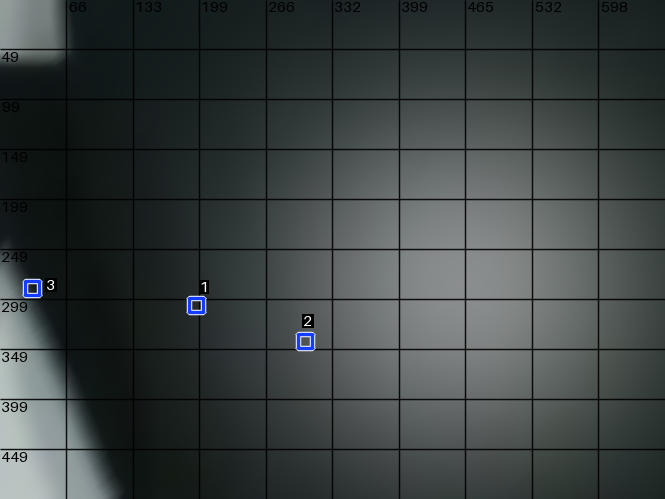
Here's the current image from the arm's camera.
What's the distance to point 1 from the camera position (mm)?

About 241 millimetres.

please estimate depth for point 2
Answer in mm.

About 245 millimetres.

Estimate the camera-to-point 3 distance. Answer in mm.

About 239 millimetres.

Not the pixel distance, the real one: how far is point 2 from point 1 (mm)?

About 19 millimetres.

